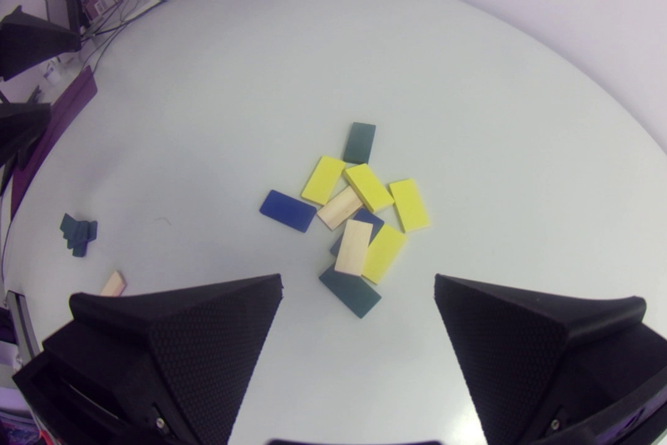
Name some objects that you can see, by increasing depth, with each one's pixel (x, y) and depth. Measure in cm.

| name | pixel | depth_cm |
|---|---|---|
| blue block | [352, 291] | 19.1 |
| natural wooden block | [351, 255] | 19.7 |
| yellow block | [384, 248] | 20.3 |
| blue block | [363, 215] | 21.4 |
| blue block | [298, 215] | 21.4 |
| yellow block | [410, 208] | 21.6 |
| natural wooden block | [340, 207] | 21.7 |
| yellow block | [373, 194] | 21.8 |
| yellow block | [318, 188] | 22.2 |
| dark green block | [357, 149] | 23.7 |

